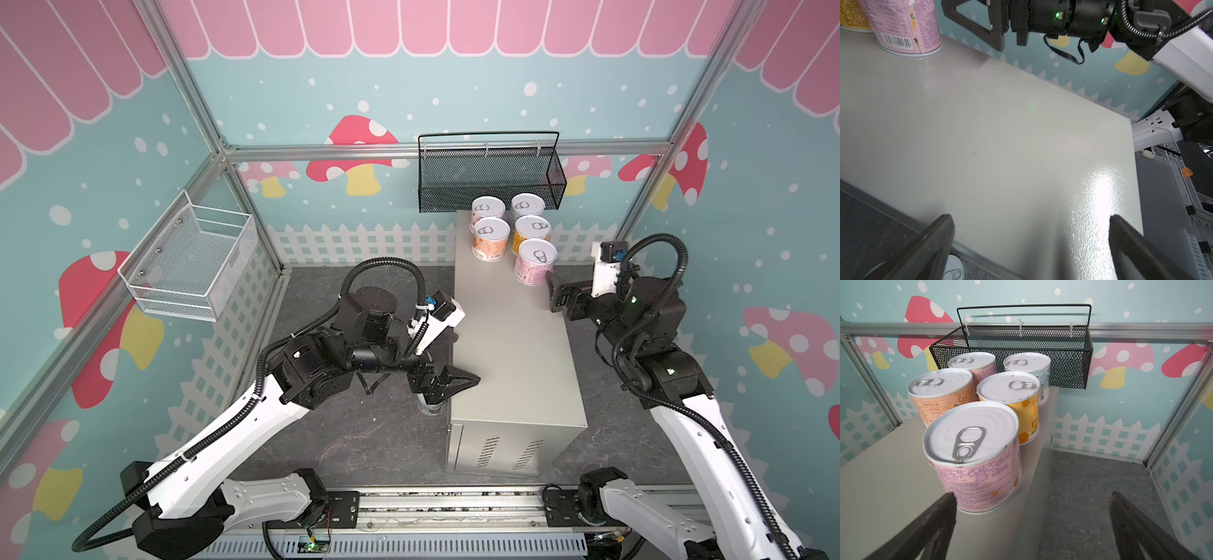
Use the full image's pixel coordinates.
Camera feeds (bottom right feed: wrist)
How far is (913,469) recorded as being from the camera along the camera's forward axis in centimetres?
17.8

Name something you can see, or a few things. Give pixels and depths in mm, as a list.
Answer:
- dark floor (1091,486): 527 mm
- white-blue can (1027,367): 233 mm
- pink can (974,456): 111 mm
- peach-orange can (940,393): 176 mm
- yellow can (1008,401): 162 mm

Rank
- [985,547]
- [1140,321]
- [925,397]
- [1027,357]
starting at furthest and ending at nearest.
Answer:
[1140,321]
[1027,357]
[925,397]
[985,547]

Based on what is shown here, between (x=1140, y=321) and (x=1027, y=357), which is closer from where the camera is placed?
(x=1027, y=357)

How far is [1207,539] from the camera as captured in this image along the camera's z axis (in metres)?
0.37

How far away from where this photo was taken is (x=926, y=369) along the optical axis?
63.9cm

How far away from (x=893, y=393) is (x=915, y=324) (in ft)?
1.34

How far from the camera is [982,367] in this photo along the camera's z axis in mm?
237

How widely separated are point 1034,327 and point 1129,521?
17.38 inches

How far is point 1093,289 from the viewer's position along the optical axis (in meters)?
0.37

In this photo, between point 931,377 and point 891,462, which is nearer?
point 891,462

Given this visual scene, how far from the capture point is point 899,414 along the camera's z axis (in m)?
0.83

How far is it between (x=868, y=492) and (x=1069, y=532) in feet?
1.45

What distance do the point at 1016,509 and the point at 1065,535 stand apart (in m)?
0.38

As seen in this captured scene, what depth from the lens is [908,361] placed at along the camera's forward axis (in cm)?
63.6

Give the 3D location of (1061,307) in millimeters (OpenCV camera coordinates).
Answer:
(95, -287, 411)

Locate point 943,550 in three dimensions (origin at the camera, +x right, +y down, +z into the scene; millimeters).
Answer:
(-43, 64, 86)

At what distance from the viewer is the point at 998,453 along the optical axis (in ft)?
0.37
